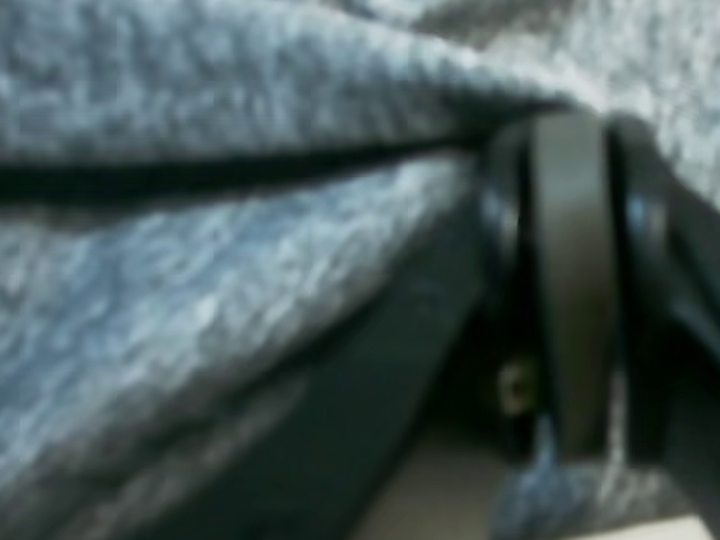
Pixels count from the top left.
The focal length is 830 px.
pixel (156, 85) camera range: 0.123 metres
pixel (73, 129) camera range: 0.126 metres
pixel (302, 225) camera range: 0.122 metres
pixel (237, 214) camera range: 0.128 metres
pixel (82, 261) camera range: 0.134 metres
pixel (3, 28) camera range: 0.125 metres
